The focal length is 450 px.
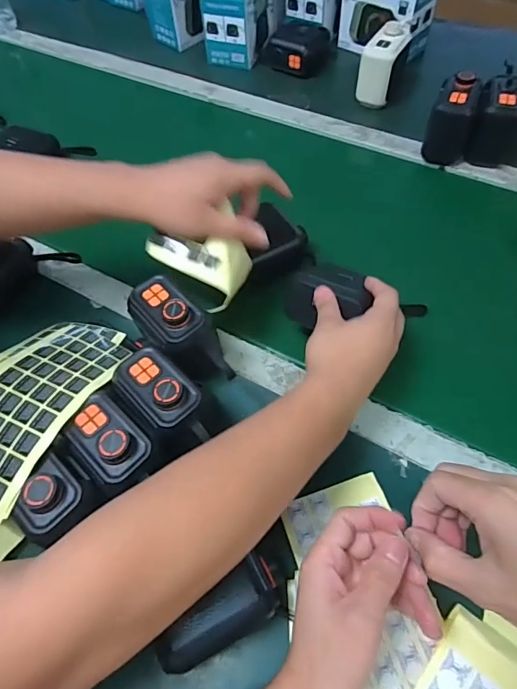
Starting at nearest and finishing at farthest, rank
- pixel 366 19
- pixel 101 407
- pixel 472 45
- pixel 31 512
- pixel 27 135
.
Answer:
pixel 31 512 → pixel 101 407 → pixel 27 135 → pixel 366 19 → pixel 472 45

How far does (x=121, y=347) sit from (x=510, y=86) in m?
0.611

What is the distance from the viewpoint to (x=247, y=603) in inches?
12.86

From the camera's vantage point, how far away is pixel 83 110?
1.099 m

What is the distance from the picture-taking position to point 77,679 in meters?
0.227

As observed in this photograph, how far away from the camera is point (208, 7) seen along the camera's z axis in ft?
2.440

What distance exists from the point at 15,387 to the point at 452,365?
61.1 centimetres

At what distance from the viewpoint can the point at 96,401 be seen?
374mm

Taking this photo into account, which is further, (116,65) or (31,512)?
(116,65)

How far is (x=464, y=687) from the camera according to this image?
0.322m

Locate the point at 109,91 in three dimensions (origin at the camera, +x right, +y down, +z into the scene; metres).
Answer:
(-0.360, -0.614, 1.061)

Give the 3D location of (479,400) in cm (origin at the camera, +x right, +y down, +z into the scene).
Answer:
(33.6, 8.4, 68.1)

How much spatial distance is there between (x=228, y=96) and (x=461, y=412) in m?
0.663

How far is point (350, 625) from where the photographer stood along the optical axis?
26.6 cm

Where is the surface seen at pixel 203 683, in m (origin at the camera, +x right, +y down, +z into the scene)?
(-0.042, 0.257, 0.346)

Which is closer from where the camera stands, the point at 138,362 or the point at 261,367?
the point at 138,362

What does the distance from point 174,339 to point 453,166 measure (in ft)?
1.662

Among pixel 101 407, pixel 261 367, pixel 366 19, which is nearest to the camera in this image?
pixel 101 407

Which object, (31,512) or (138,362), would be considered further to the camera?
(138,362)

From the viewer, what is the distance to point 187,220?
1.320 ft

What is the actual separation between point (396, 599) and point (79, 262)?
499mm

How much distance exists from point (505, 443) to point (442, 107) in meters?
0.477

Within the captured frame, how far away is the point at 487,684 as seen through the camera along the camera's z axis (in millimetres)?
319
